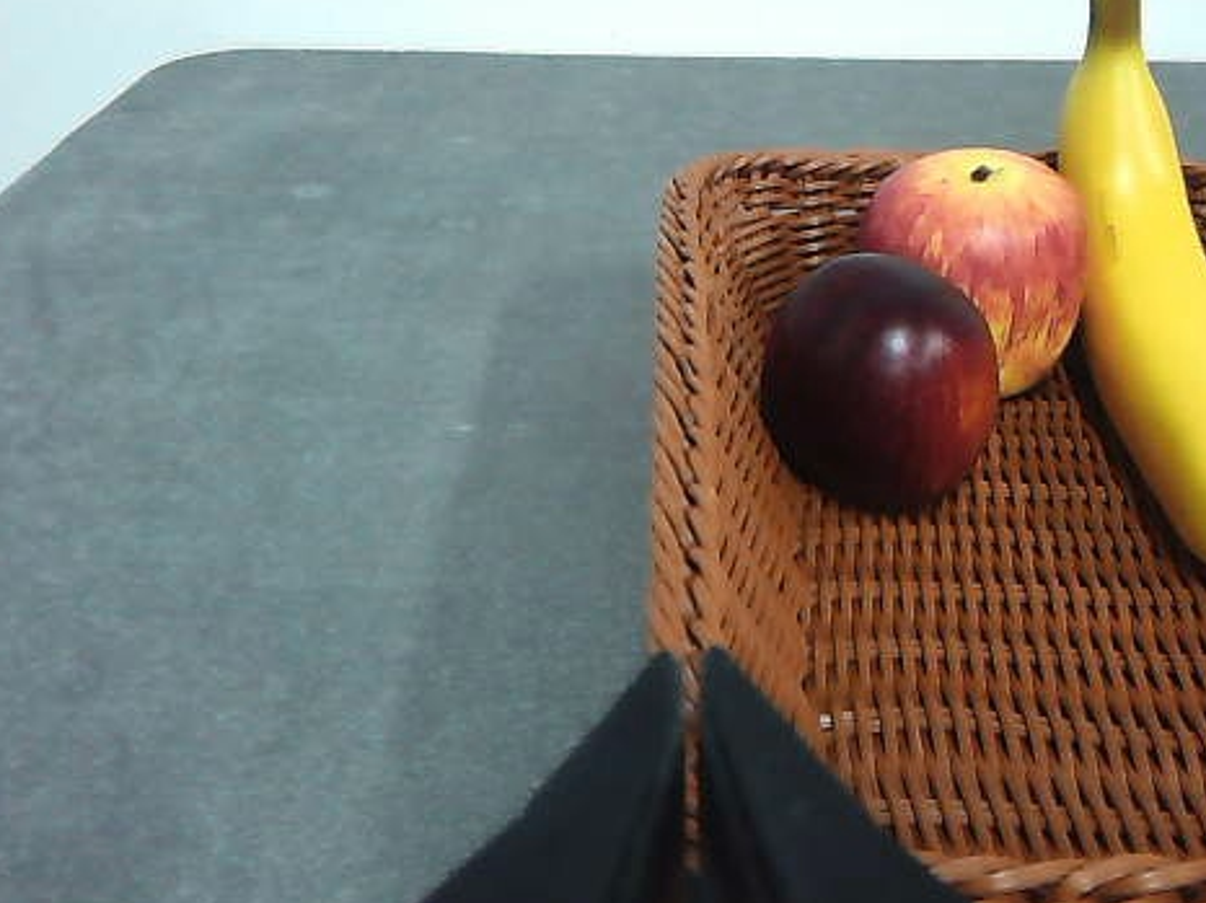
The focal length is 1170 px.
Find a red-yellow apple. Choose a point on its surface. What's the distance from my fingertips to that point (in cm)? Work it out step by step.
Where the fingertips would meet: pixel (701, 685), depth: about 12.3 cm
Red-yellow apple: pixel (987, 218), depth: about 34.0 cm
Ahead = object depth - fingertip depth = 34.0 - 12.3 = 21.7 cm
Right of the fingertips: about 8.4 cm
Down from the fingertips: about -8.3 cm
Distance = sqrt(ahead^2 + right^2 + down^2) = sqrt(21.7^2 + 8.4^2 + (-8.3)^2) = 24.7 cm
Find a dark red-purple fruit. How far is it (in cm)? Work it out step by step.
Pixel: (883, 376)
Edge pixels: (773, 329), (988, 437)
Apparent size = sqrt((988 - 773)^2 + (437 - 329)^2) = 241 px
Actual size: about 6.4 cm
Depth = focal length * actual size / apparent size = 1170 * 6.4 / 241 = 31.1 cm
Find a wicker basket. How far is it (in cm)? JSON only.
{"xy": [1181, 777], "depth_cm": 25.4}
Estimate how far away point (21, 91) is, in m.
0.698
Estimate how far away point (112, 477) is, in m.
0.345
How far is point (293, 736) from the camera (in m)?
0.266
